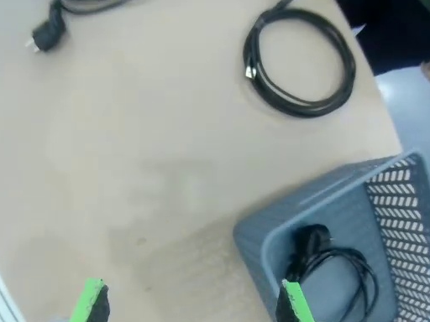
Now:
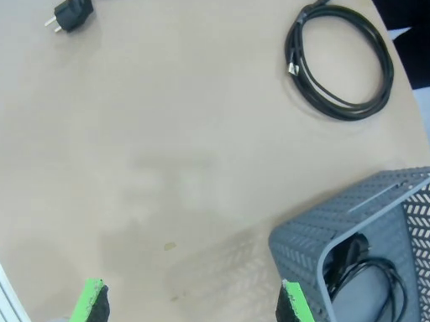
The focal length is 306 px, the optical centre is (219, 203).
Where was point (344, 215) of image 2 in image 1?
[295, 207]
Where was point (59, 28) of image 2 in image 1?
[37, 48]
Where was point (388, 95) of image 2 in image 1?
[350, 90]
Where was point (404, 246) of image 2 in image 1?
[373, 236]
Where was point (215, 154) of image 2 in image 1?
[179, 156]
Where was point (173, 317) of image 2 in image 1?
[147, 306]
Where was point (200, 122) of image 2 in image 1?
[164, 128]
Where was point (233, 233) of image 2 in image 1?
[198, 227]
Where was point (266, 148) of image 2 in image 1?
[227, 147]
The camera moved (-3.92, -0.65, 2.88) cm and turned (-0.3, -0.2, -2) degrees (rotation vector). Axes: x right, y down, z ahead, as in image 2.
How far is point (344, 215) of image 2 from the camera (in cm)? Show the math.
In image 1: (295, 207)
Lens distortion: too large to triangulate
Depth ≈ 26.1 cm
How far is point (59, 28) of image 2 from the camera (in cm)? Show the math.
In image 1: (37, 48)
Lens distortion: too large to triangulate
Depth ≈ 26.9 cm
